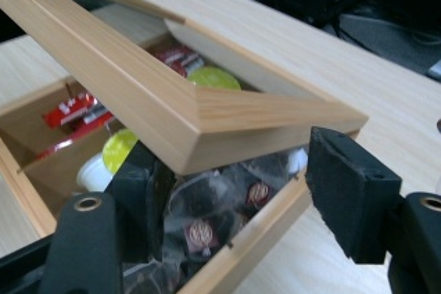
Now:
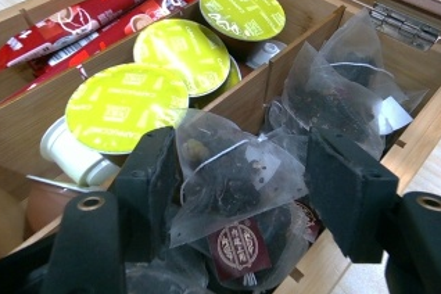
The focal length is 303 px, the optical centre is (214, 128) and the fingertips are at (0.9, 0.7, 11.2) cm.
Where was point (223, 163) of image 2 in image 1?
[194, 188]
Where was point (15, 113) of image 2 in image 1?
[66, 154]
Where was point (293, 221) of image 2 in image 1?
[234, 221]
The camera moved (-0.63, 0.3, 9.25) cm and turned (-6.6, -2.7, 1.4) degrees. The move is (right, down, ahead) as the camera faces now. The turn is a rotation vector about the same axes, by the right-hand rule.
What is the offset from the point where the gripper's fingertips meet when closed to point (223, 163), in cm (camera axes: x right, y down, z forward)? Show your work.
Same point in image 1: (194, 188)
Lens distortion: small
With the camera's turn undone = (194, 188) rotated by (6.6, 2.7, -1.4) degrees = (210, 153)
Disparity in x = 210 − 223 = -13 px
Pixels from centre = 210 − 214 = -4 px
Depth = (focal length × move right − pixels from centre × move ahead) ÷ disparity = (303 × (-0.63) − (-4) × 9.25) ÷ (-13) = (-190.89 − (-37)) ÷ (-13) = -153.89 ÷ (-13) = 11.8 cm
Right of the camera = (x − centre x) × depth ÷ focal length = (223 − 214) × 11.8 ÷ 303 = 0.4 cm
Down from the camera = (y − centre y) × depth ÷ focal length = (163 − 128) × 11.8 ÷ 303 = 1.4 cm
Offset = (right, down, depth) − fingertips = (0.4, 1.4, 11.8) − (0.9, 0.7, 11.2) = (-0.5, 0.7, 0.6) cm
Between the fingers? yes
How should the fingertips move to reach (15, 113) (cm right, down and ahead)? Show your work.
Same point in image 1: (66, 154)
Lens distortion: small
With the camera's turn undone = (66, 154) rotated by (6.6, 2.7, -1.4) degrees = (84, 122)
Disparity in x = 84 − 15 = 69 px
Pixels from centre = 84 − 214 = -130 px
Depth = (focal length × move right − pixels from centre × move ahead) ÷ disparity = (303 × (-0.63) − (-130) × 9.25) ÷ 69 = (-190.89 − (-1202.5)) ÷ 69 = 1011.61 ÷ 69 = 14.7 cm
Right of the camera = (x − centre x) × depth ÷ focal length = (15 − 214) × 14.7 ÷ 303 = -9.7 cm
Down from the camera = (y − centre y) × depth ÷ focal length = (113 − 128) × 14.7 ÷ 303 = -0.7 cm
Offset = (right, down, depth) − fingertips = (-9.7, -0.7, 14.7) − (0.9, 0.7, 11.2) = (-10.6, -1.4, 3.5) cm
Between the fingers? no
